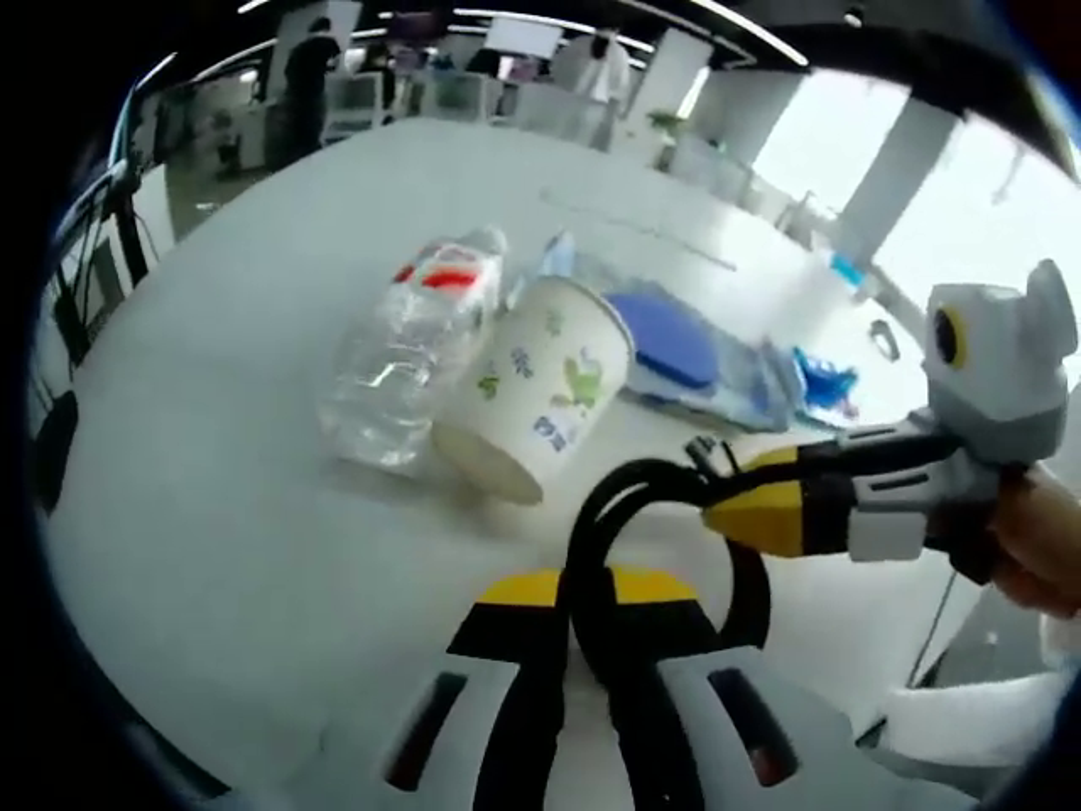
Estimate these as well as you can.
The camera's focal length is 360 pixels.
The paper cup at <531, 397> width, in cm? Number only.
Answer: 5.2
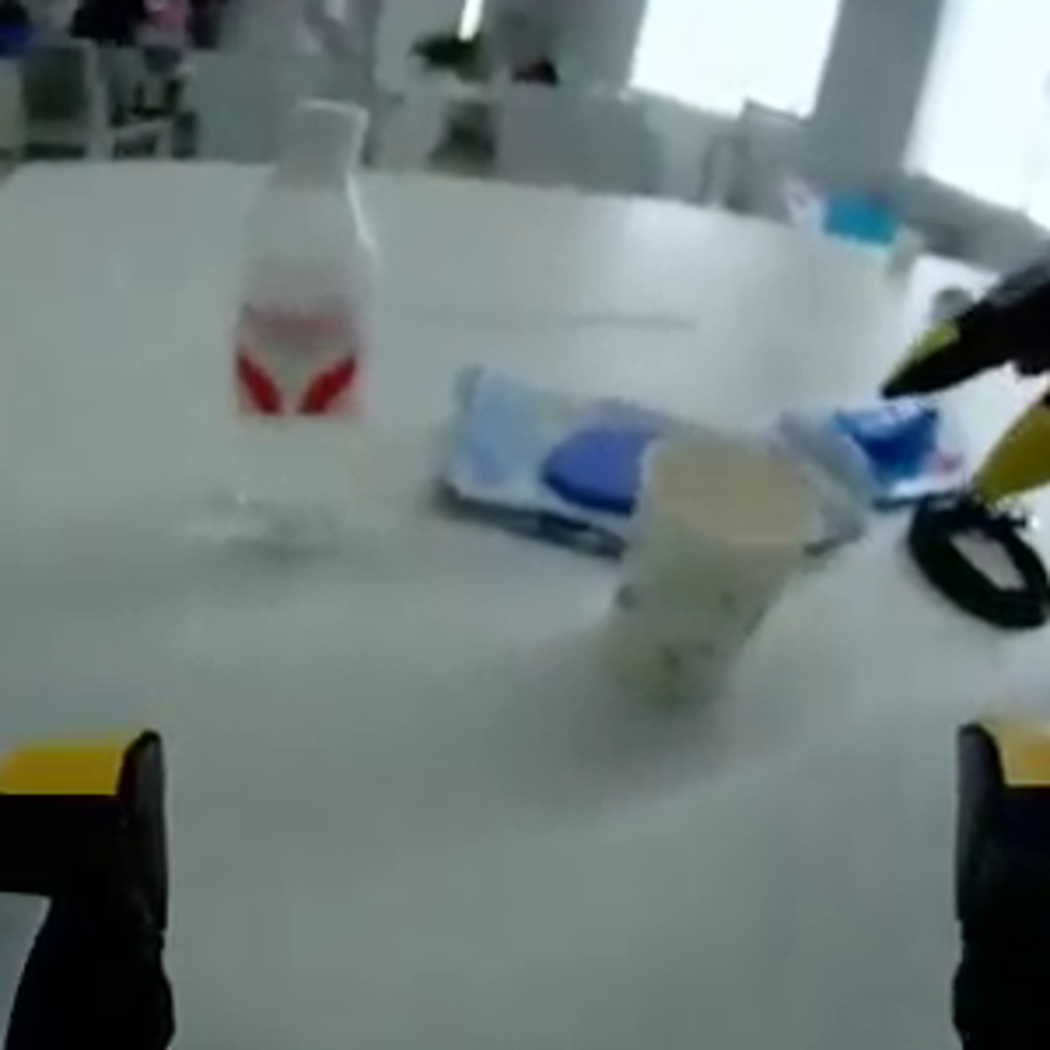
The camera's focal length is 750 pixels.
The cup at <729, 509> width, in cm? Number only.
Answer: 5.5
